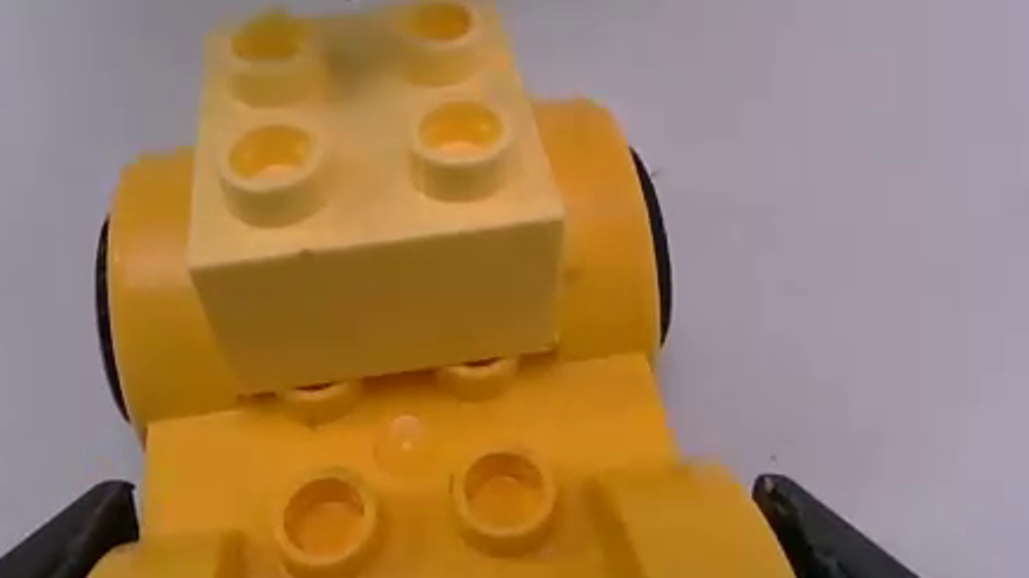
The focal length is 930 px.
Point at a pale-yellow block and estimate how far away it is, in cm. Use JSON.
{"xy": [379, 217], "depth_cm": 8.4}
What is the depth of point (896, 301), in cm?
12.2
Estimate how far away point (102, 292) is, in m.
0.100
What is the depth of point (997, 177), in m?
0.135
